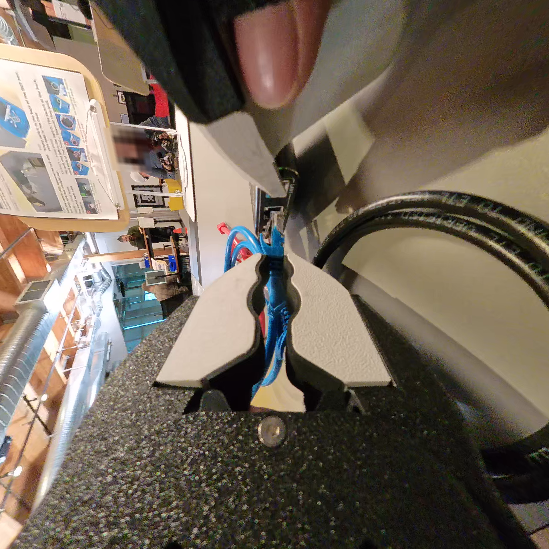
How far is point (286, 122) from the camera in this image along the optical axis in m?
0.07

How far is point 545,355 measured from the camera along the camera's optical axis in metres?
0.07

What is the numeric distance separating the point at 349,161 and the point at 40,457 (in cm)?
644.5

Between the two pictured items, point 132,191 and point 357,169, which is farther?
point 132,191

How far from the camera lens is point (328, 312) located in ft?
0.28

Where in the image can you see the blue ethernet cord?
[274,297]

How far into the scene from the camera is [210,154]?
347mm

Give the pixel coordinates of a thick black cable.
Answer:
(445, 216)

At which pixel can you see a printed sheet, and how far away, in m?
[50, 139], 0.469 m

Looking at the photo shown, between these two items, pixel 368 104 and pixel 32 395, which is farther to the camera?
pixel 32 395

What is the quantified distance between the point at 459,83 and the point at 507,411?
107 mm

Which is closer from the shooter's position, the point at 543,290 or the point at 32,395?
the point at 543,290

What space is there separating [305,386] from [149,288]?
4.53 meters

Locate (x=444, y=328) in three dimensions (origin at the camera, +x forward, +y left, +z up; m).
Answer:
(0.089, -0.065, -0.021)

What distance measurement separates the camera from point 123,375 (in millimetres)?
64

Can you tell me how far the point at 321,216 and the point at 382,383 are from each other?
0.10 m

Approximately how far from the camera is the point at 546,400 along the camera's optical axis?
0.07 metres

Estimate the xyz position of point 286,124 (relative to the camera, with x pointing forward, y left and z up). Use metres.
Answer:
(0.074, -0.004, 0.048)

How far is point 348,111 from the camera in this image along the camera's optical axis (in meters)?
0.11

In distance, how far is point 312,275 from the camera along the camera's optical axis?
0.346ft
